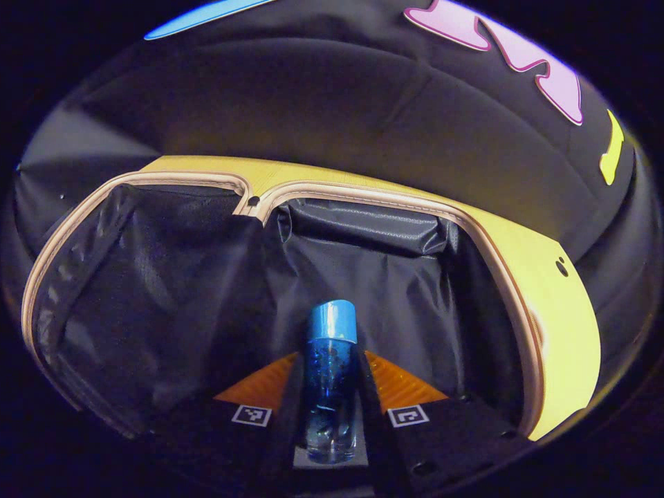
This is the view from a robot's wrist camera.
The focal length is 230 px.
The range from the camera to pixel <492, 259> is 168mm.
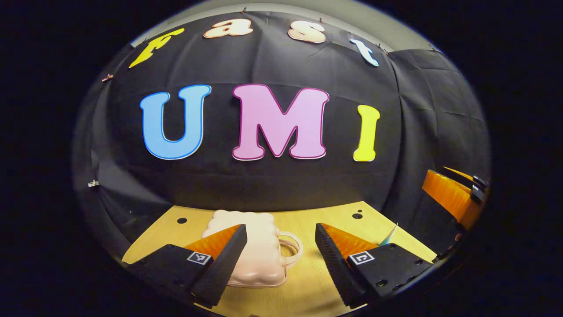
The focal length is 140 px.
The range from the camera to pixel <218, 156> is 474mm.
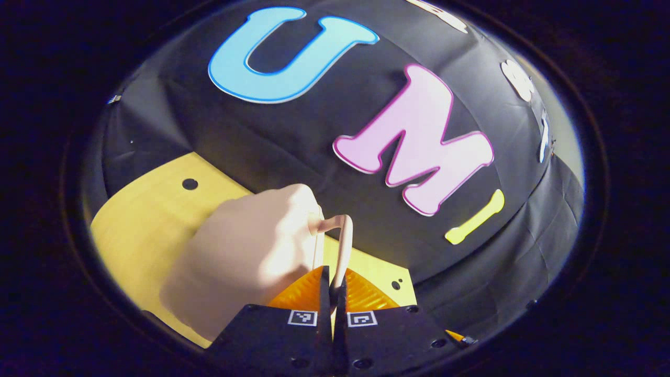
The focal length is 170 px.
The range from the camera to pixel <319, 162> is 362mm.
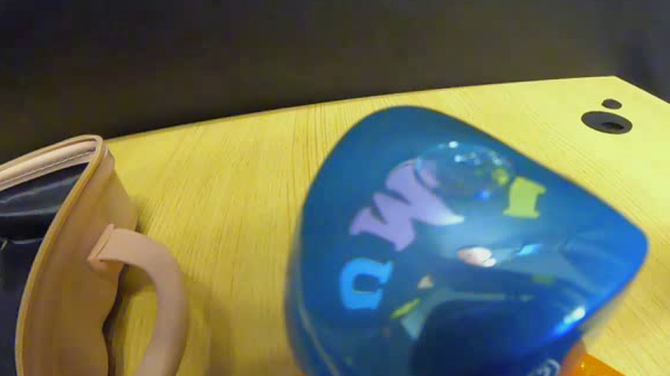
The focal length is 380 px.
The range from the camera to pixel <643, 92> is 323mm.
